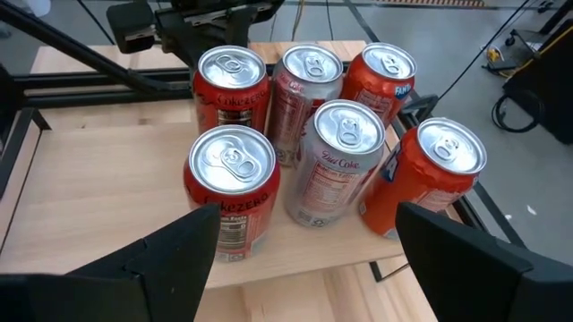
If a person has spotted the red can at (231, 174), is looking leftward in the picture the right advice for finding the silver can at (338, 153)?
No
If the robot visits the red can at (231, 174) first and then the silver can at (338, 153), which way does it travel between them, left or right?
Right
